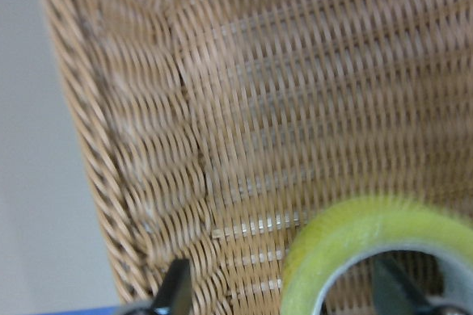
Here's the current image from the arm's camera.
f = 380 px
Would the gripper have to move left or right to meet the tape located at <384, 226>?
right

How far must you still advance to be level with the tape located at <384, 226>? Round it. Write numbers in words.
two centimetres

